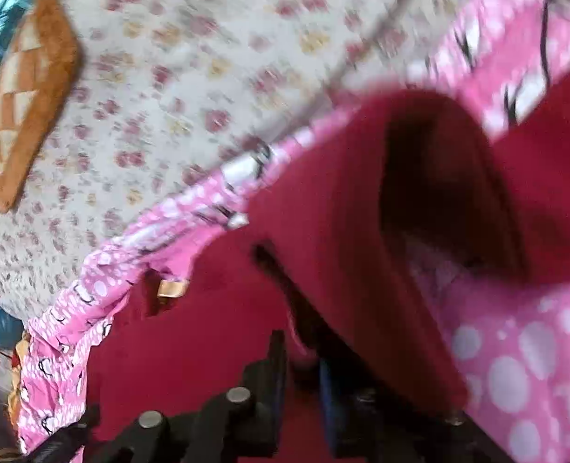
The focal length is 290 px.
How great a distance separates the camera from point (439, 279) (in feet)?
0.392

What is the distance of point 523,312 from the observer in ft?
0.276

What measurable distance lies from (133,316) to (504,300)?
32.7 centimetres

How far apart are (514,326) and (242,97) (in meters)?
0.268

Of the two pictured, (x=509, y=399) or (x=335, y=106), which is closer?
(x=509, y=399)

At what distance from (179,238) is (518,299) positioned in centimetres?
29.4

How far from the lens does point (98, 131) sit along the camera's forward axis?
314 mm

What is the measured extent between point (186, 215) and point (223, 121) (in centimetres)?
9.8

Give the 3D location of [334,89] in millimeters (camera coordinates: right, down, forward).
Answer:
(41, -123, 221)

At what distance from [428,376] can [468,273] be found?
73 millimetres

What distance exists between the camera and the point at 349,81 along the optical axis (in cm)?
21.6

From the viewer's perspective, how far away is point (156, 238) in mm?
286

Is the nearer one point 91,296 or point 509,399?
point 509,399

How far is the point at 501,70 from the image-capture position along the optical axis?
139 mm

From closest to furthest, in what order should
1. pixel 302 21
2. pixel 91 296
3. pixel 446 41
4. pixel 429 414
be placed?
pixel 429 414
pixel 446 41
pixel 302 21
pixel 91 296

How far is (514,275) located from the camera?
0.304 feet

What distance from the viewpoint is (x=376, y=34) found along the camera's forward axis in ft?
0.645

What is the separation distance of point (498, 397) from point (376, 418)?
2.17 inches

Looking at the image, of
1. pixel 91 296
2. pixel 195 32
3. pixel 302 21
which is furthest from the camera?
pixel 91 296

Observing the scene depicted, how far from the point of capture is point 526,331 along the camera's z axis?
7.9cm

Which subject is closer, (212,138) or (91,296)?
(212,138)

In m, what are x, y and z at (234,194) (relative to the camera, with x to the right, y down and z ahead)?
(-0.047, -0.035, 0.263)

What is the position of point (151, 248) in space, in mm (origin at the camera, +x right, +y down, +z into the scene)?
(-149, 16, 295)
